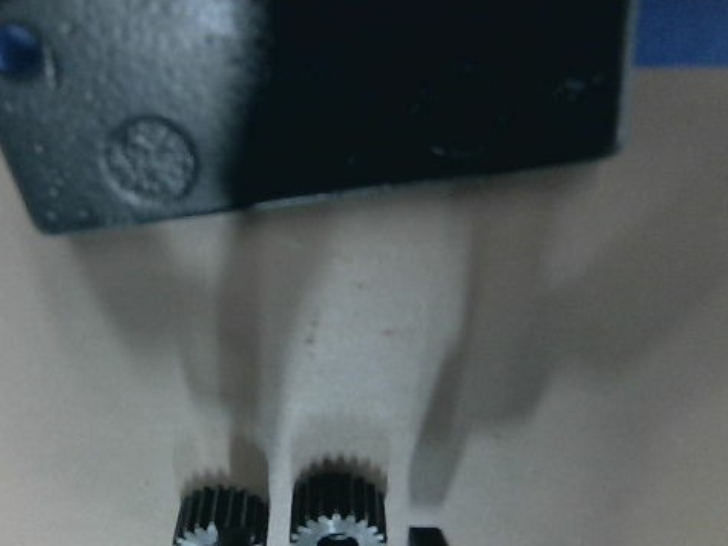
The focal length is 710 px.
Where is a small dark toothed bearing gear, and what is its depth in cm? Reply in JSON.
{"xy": [339, 536], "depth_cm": 16.1}
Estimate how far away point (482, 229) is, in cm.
12.1
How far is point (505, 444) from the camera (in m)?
0.151
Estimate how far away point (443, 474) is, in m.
0.157
